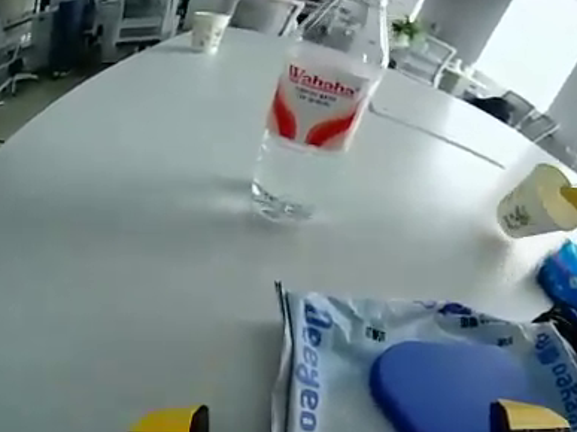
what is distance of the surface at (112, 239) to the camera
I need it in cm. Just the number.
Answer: 17.7
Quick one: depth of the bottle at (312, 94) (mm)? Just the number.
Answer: 157
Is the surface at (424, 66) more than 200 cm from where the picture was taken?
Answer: Yep
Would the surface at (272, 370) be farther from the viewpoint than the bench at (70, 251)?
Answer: Nope
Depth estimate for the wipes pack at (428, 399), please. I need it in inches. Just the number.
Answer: 4.8
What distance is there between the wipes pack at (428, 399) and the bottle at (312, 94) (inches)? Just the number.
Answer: 6.5
